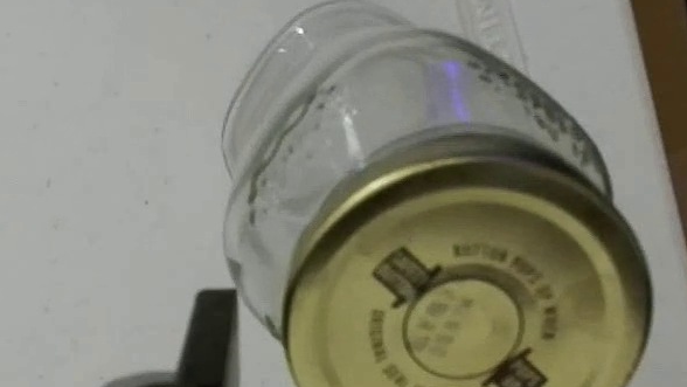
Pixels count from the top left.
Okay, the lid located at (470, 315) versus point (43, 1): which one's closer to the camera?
The lid located at (470, 315)

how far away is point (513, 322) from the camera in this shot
15.2 centimetres

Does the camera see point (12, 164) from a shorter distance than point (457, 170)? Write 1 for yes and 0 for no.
0

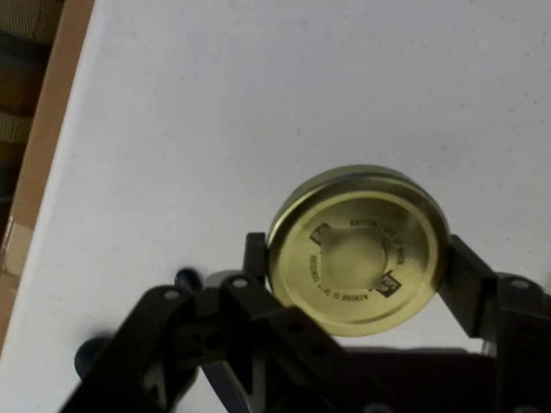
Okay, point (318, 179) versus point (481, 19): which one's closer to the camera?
Point (318, 179)

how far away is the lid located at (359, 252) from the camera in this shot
14.4 centimetres

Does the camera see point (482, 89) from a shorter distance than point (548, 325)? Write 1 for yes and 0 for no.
0

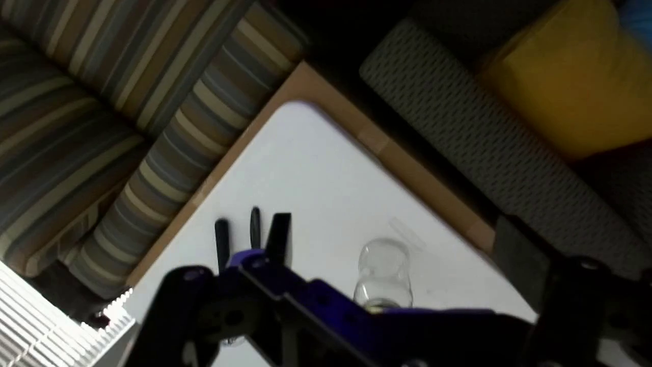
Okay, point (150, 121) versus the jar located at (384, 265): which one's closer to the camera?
The jar located at (384, 265)

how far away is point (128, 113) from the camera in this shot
85.2 centimetres

